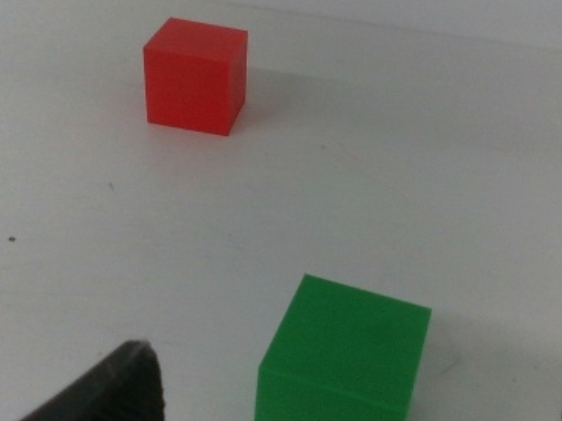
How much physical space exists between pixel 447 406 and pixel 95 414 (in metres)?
0.227

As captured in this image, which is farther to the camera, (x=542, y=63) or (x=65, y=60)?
(x=542, y=63)

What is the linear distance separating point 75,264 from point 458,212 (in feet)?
0.699

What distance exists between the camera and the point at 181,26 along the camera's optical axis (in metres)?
0.451

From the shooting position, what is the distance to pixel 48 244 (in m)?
0.350

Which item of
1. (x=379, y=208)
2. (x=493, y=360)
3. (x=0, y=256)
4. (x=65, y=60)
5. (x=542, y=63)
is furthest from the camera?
(x=542, y=63)

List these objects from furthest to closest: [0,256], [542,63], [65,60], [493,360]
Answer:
[542,63] > [65,60] > [0,256] > [493,360]

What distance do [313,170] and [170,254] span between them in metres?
0.114

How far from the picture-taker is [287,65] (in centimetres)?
53.6

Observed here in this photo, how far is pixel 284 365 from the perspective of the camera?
0.233 metres

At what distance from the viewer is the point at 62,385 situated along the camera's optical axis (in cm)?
28.5

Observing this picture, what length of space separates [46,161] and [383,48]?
0.987 feet

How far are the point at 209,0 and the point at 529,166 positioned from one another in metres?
0.324

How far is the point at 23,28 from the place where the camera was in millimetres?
534

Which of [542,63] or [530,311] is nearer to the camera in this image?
[530,311]

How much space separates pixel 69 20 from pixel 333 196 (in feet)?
0.928

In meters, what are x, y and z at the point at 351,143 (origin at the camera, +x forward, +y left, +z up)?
(0.454, -0.046, 0.045)

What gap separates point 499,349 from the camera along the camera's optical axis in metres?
0.318

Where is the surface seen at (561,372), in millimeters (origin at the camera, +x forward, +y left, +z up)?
(309, -128, -74)

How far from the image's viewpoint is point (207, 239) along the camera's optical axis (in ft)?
1.191

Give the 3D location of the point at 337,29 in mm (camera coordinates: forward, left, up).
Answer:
(601, -49, 158)

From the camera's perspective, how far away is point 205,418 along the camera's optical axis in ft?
0.911
